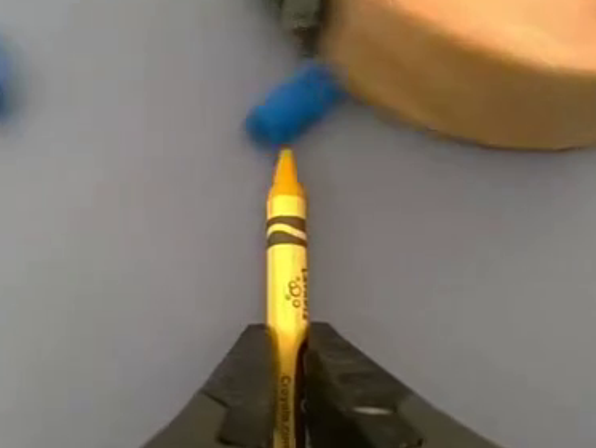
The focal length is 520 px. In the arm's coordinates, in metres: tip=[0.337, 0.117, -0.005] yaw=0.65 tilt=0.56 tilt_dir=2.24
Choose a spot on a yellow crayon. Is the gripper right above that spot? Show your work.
Yellow crayon: pixel (285, 240)
Going straight down, the gripper lands at: (292, 353)
Gap right in the image ≈ -0.002 m
Gap up in the image ≈ 0.024 m
Image right, in the arm's axes = (cos(yaw), sin(yaw)) = (cos(0.65), sin(0.65)) = (0.796, 0.605)
Image up, in the arm's axes = (-sin(yaw), cos(yaw)) = (-0.605, 0.796)
Move = gap right × image right + gap up × image up = -0.002 × (0.796, 0.605) + 0.024 × (-0.605, 0.796) = (-0.016, 0.018) m
New position = tip + move = (0.337, 0.117) + (-0.016, 0.018) = (0.321, 0.135) m
Distance to move = √((-0.016)² + 0.018²) = 0.024 m
Lined up (within 0.02 m)? 0.024 ≥ 0.02, so no
